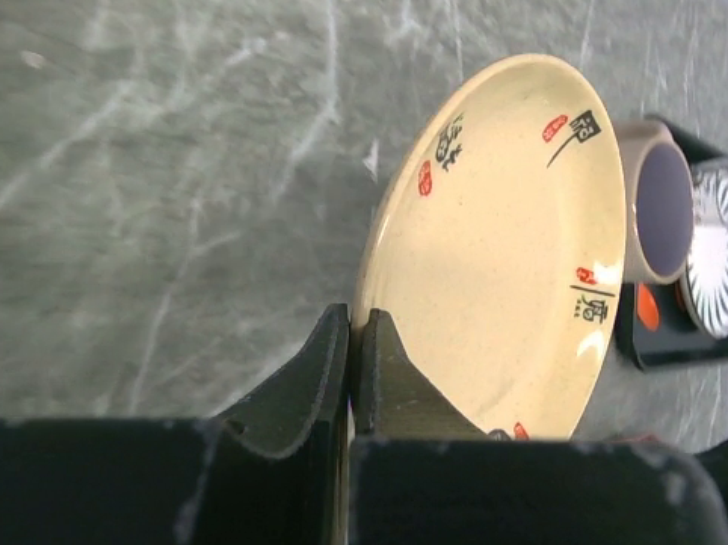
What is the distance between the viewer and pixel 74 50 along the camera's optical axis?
0.24 m

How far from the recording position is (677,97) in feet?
2.03

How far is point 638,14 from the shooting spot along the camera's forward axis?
56.0 cm

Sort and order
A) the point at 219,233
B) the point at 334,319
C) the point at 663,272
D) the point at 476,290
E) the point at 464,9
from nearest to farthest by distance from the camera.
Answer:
1. the point at 334,319
2. the point at 476,290
3. the point at 219,233
4. the point at 663,272
5. the point at 464,9

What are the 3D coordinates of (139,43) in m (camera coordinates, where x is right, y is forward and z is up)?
(-0.099, 0.260, 0.101)

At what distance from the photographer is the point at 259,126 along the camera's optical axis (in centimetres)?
29.8

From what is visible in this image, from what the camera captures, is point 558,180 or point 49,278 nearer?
point 558,180

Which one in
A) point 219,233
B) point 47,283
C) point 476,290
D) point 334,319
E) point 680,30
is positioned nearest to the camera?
point 334,319

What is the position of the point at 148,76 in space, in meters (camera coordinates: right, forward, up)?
(-0.095, 0.262, 0.087)

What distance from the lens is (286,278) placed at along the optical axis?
311 millimetres

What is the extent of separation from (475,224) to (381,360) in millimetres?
95

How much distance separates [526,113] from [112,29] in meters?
0.18

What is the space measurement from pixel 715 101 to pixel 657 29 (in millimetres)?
167

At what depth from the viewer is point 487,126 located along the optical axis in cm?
17.7

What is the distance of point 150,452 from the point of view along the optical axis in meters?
0.03

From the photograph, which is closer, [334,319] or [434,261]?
[334,319]

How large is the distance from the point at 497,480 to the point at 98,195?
9.97 inches

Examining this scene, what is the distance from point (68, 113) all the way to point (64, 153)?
0.053 feet

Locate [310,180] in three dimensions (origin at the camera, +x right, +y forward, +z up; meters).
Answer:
(-0.029, 0.319, 0.050)

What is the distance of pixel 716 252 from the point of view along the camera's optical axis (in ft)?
2.22

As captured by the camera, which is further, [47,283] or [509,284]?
[47,283]

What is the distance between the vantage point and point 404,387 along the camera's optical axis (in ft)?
0.30

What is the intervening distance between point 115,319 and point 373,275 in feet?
0.54
